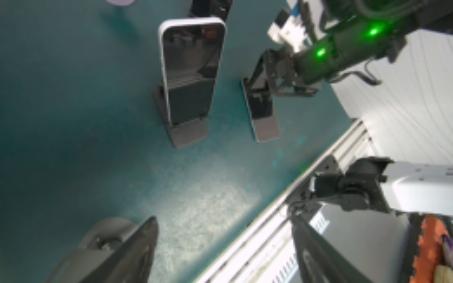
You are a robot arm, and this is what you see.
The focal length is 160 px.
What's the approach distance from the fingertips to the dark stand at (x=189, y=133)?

About 0.21 m

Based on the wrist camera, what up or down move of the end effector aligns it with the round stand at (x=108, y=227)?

Down by 0.13 m

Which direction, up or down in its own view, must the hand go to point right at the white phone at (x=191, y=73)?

Up

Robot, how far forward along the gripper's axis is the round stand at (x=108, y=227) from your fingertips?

About 0.09 m

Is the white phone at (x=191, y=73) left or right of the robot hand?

Left

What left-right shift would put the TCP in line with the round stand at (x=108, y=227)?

Left by 0.17 m

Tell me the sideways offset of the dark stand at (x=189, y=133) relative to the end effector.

Left by 0.06 m

